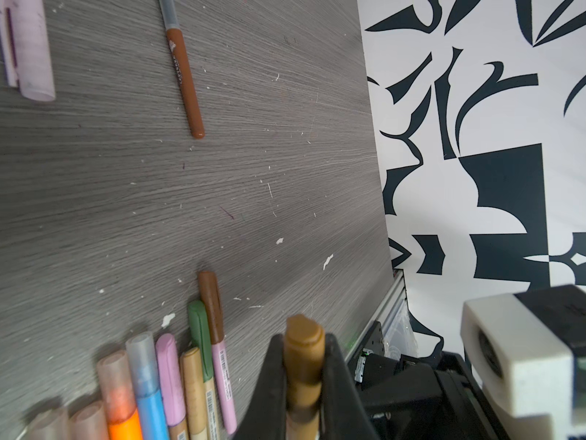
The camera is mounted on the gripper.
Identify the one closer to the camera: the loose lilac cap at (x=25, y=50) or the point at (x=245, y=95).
The loose lilac cap at (x=25, y=50), by the look of it.
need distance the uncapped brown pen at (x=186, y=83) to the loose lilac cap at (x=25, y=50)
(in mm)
90 mm or so.
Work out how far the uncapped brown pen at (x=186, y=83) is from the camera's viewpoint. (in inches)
Estimated at 7.9 in.
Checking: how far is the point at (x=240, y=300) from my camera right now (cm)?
It's 24.7 cm away.
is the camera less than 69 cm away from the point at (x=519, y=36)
yes
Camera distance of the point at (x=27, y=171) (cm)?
I'd say 13.9 cm.
